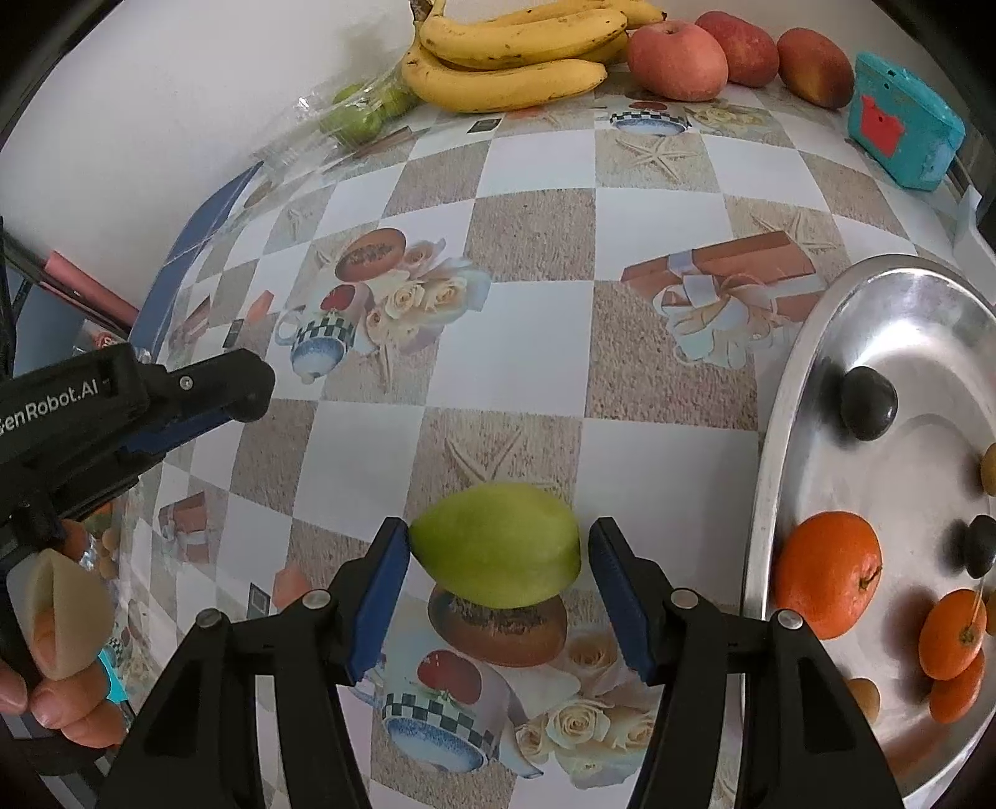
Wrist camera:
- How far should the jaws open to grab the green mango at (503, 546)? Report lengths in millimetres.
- Somewhere near 52 millimetres.
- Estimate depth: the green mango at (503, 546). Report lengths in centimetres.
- That's 10 centimetres.
